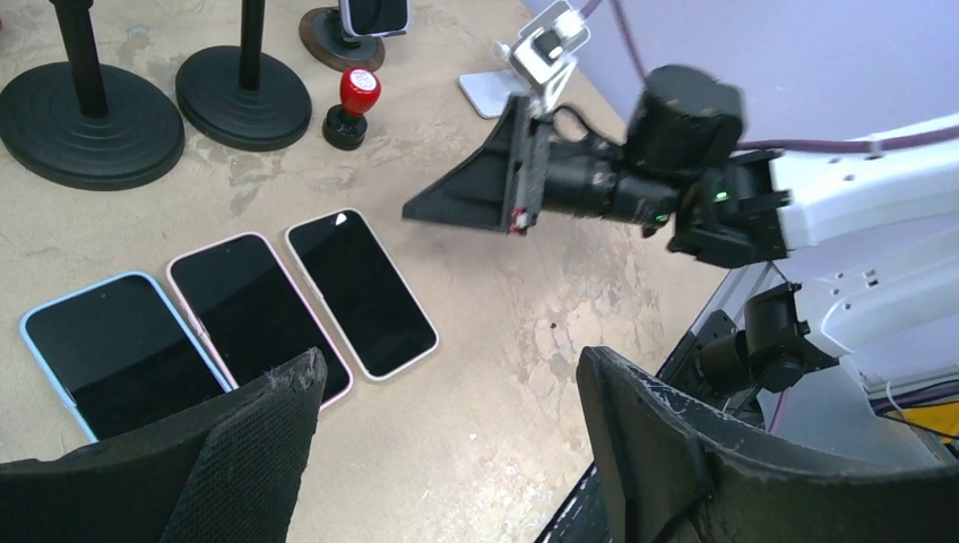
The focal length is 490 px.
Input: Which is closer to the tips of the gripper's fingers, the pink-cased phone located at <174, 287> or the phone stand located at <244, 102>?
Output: the pink-cased phone
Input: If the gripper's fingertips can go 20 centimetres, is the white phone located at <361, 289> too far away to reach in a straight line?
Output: yes
